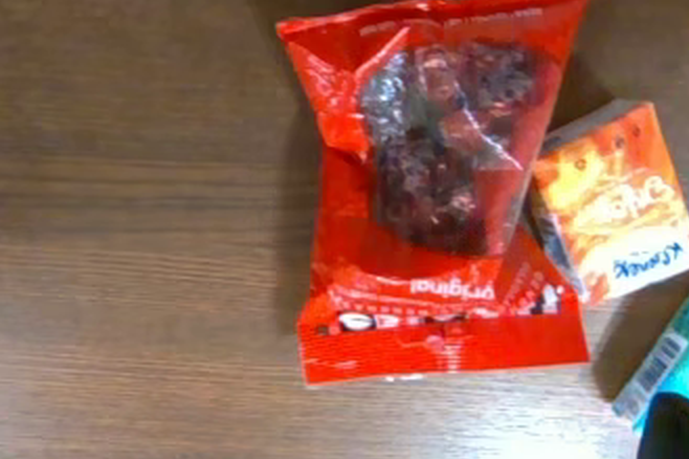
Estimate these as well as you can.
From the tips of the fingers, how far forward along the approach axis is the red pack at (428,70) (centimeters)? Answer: Approx. 16.4 cm.
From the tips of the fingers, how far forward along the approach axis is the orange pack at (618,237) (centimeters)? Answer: Approx. 17.0 cm.
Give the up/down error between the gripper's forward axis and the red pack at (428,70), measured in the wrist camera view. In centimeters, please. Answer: 0.6 cm up.
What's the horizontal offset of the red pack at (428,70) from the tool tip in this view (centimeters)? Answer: 4.1 cm right.
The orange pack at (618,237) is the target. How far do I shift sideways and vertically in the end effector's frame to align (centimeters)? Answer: 12.6 cm right, 6.6 cm down.
